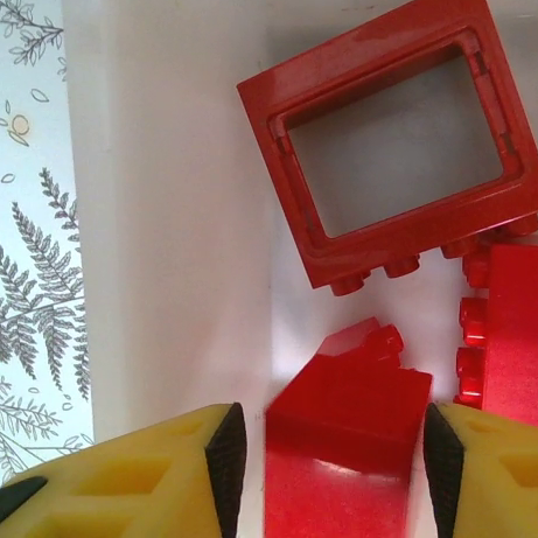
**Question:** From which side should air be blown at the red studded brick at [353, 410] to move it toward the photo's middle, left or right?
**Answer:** right

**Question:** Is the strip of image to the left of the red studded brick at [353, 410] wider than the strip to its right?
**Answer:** yes

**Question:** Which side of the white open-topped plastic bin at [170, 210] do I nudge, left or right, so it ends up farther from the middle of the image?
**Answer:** right

